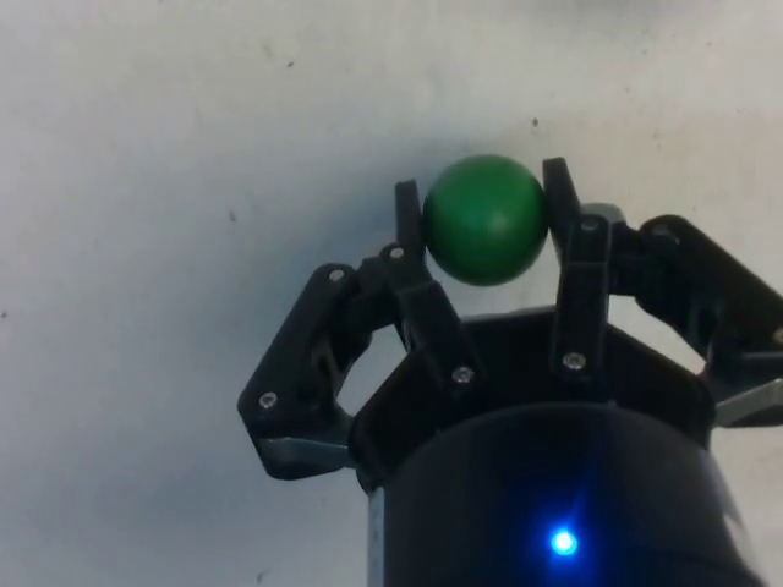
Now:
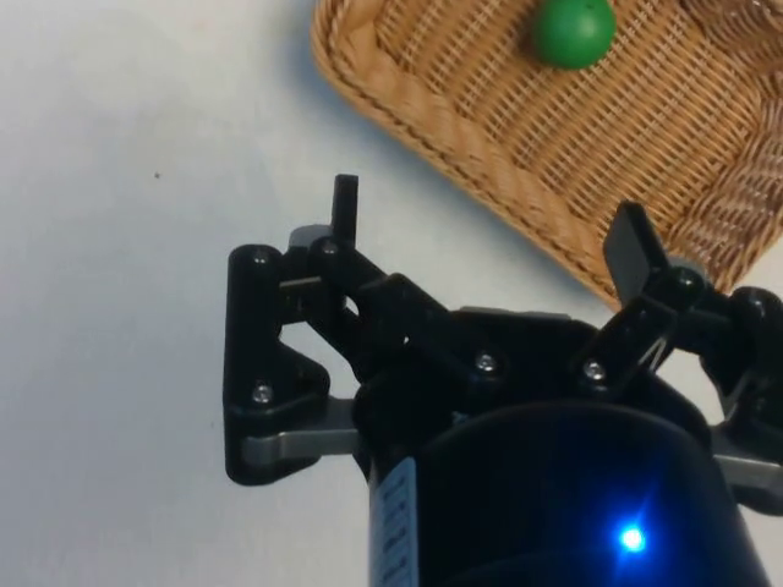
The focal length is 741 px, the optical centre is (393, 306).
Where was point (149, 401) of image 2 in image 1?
out of view
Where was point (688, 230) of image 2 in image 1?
out of view
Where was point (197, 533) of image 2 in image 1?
[50, 464]
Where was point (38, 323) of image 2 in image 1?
out of view
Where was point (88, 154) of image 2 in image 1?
out of view
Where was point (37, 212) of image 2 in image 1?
out of view
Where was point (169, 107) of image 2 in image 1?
out of view
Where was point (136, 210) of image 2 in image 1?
out of view
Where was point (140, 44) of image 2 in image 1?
out of view
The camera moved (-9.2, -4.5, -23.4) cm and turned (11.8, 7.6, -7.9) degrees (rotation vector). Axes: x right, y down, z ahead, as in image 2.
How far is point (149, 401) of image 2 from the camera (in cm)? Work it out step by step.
Match in image 1: out of view, so can't triangulate
Depth ~ 52.0 cm
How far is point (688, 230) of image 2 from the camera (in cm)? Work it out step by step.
Match in image 1: out of view, so can't triangulate
Depth ~ 49.0 cm
